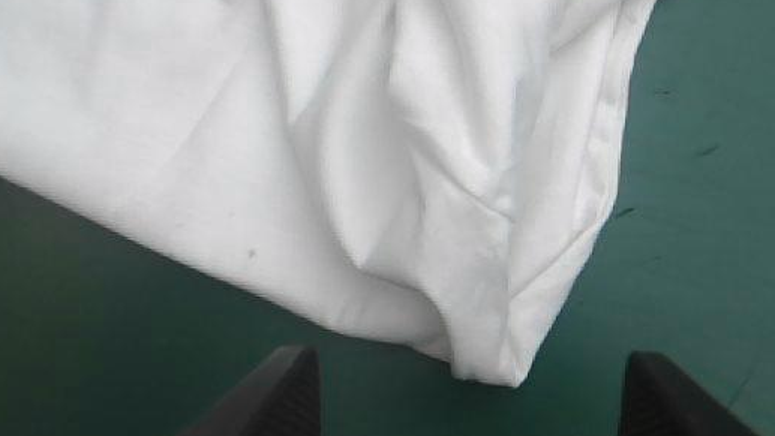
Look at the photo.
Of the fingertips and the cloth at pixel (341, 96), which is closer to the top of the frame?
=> The cloth at pixel (341, 96).
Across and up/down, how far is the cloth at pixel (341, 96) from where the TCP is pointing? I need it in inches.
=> Left 1.5 inches and up 1.0 inches.
